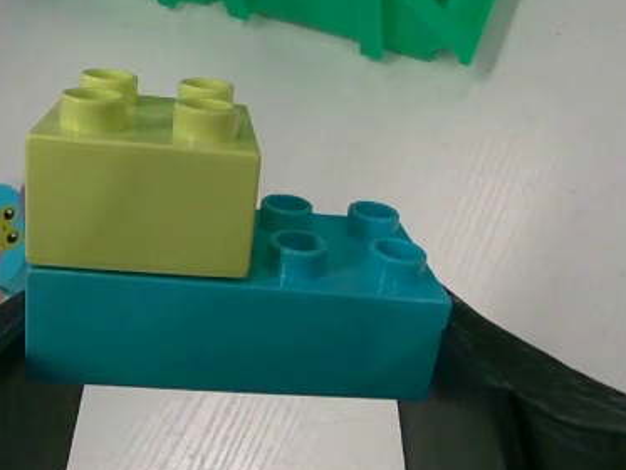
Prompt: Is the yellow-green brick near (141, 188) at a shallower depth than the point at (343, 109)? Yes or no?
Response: yes

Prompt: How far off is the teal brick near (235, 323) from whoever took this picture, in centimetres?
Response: 9.8 centimetres

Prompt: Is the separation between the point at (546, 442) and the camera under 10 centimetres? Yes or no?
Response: yes

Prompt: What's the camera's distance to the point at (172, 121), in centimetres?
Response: 9.5 centimetres

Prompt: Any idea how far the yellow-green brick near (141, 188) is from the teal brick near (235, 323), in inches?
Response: 1.0 inches

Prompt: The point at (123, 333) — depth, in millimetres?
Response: 96 millimetres

